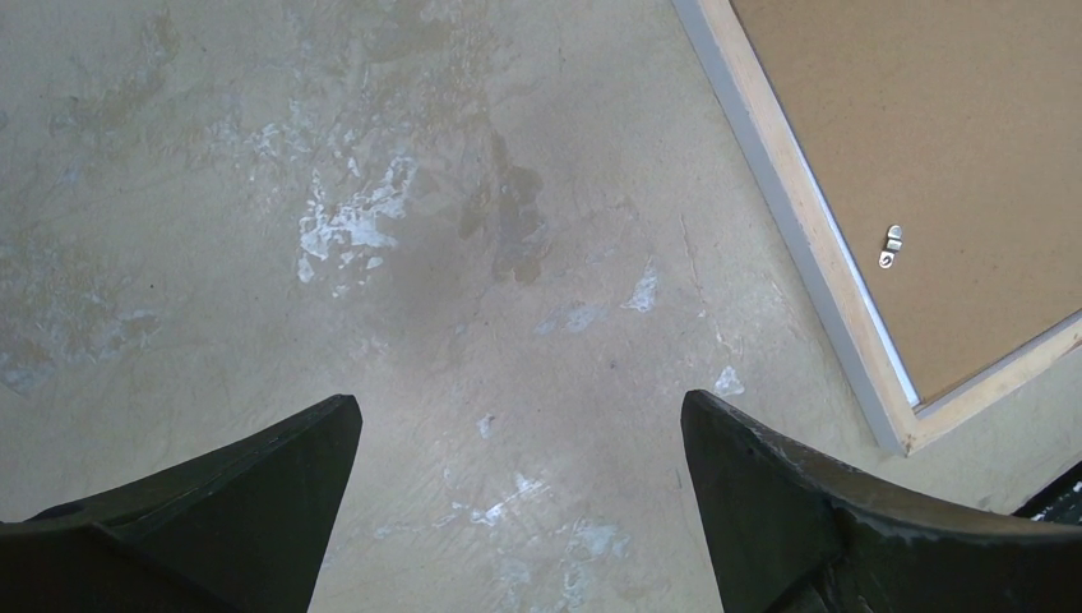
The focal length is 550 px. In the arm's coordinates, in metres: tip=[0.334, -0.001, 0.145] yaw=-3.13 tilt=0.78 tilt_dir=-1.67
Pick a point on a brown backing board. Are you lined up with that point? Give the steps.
Brown backing board: pixel (929, 88)
Where the gripper would land if lowered straight down: (503, 345)
Error right in the image ≈ 0.234 m
Error up in the image ≈ 0.139 m
Image right, in the arm's axes = (cos(yaw), sin(yaw)) = (cos(-3.13), sin(-3.13)) = (-1.000, -0.012)
Image up, in the arm's axes = (-sin(yaw), cos(yaw)) = (0.012, -1.000)
Move = error right × image right + error up × image up = 0.234 × (-1.000, -0.012) + 0.139 × (0.012, -1.000) = (-0.232, -0.142) m
Target = tip + move = (0.334, -0.001) + (-0.232, -0.142) = (0.102, -0.143) m
Length of the move = √((-0.232)² + (-0.142)²) = 0.272 m
Lined up (within 0.02 m)? 0.272 ≥ 0.02, so no
